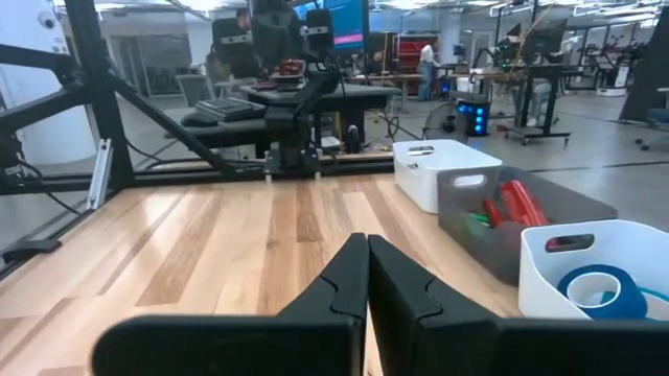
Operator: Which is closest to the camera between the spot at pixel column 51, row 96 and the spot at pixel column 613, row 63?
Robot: The spot at pixel column 51, row 96
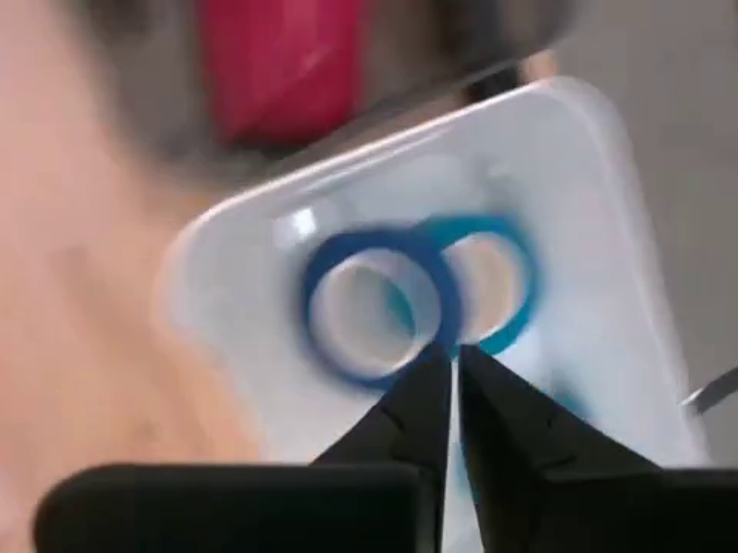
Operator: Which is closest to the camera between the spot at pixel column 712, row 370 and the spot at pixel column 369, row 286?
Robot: The spot at pixel column 369, row 286
